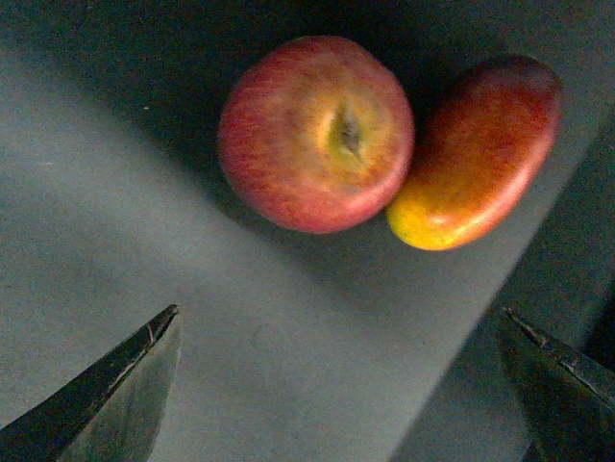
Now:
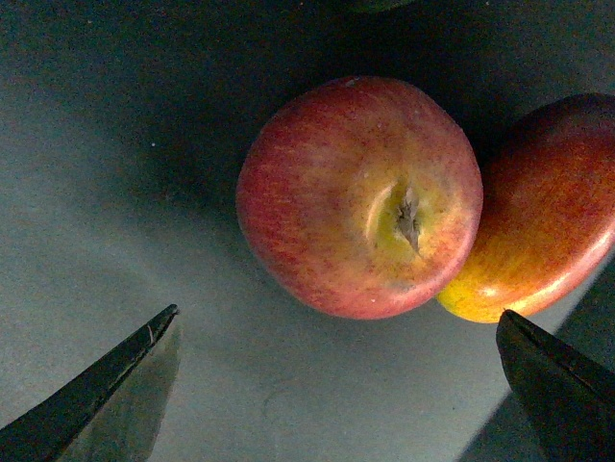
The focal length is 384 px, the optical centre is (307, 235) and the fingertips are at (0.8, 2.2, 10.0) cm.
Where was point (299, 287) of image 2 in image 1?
[270, 199]
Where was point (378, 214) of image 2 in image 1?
[326, 131]
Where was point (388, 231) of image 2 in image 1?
[336, 146]
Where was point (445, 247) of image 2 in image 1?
[382, 160]
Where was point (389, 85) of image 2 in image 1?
[331, 38]
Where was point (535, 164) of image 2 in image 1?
[463, 110]
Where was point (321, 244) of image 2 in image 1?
[284, 155]
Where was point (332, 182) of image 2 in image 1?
[288, 106]
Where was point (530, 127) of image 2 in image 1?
[460, 82]
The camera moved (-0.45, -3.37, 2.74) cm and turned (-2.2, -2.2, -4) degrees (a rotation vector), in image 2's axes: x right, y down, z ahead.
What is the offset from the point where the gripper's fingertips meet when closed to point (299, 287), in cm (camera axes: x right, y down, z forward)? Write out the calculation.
Same point in image 1: (270, 199)
Lens distortion: small
Corrected for the turn = (270, 199) rotated by (2.2, 2.2, 4) degrees = (288, 182)
Disparity in y = 182 - 287 = -105 px
Pixels from centre = 182 - 235 = -53 px
Depth = (focal length * move down - pixels from centre * move ahead) / disparity = (384 * (-3.37) - (-53) * 2.74) / (-105) = (-1294.08 - (-145.22)) / (-105) = -1148.86 / (-105) = 10.9 cm
Right of the camera = (x - centre x) * depth / focal length = (299 - 307) * 10.9 / 384 = -0.2 cm
Down from the camera = (y - centre y) * depth / focal length = (287 - 235) * 10.9 / 384 = 1.5 cm
From the fingertips = (right, down, depth) - fingertips = (-0.2, 1.5, 10.9) - (0.8, 2.2, 10.0) = (-1.0, -0.7, 0.9) cm
Between the fingers? maybe
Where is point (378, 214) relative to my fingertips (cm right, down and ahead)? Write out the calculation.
Same point in image 1: (326, 131)
Lens distortion: small
Corrected for the turn = (326, 131) rotated by (2.2, 2.2, 4) degrees = (349, 117)
Disparity in y = 117 - 214 = -97 px
Pixels from centre = 117 - 235 = -118 px
Depth = (focal length * move down - pixels from centre * move ahead) / disparity = (384 * (-3.37) - (-118) * 2.74) / (-97) = (-1294.08 - (-323.32)) / (-97) = -970.76 / (-97) = 10.0 cm
Right of the camera = (x - centre x) * depth / focal length = (378 - 307) * 10.0 / 384 = 1.8 cm
Down from the camera = (y - centre y) * depth / focal length = (214 - 235) * 10.0 / 384 = -0.5 cm
From the fingertips = (right, down, depth) - fingertips = (1.8, -0.5, 10.0) - (0.8, 2.2, 10.0) = (1.0, -2.7, 0.0) cm
Between the fingers? no
